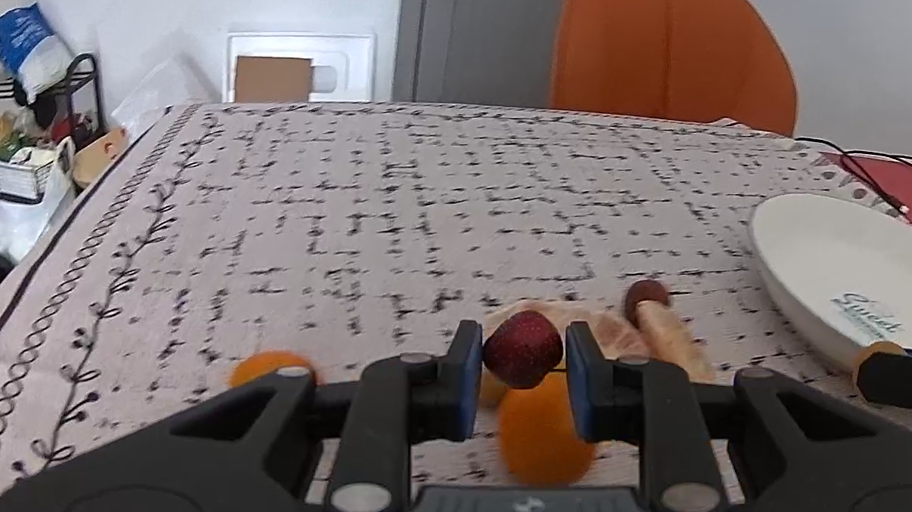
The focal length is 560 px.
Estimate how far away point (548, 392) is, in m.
0.19
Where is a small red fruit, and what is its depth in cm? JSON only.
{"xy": [522, 350], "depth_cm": 13.3}
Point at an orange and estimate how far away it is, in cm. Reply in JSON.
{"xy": [542, 448], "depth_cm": 17.7}
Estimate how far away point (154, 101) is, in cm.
128.4
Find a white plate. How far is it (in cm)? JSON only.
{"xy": [857, 278], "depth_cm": 34.9}
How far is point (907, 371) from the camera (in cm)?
15.1
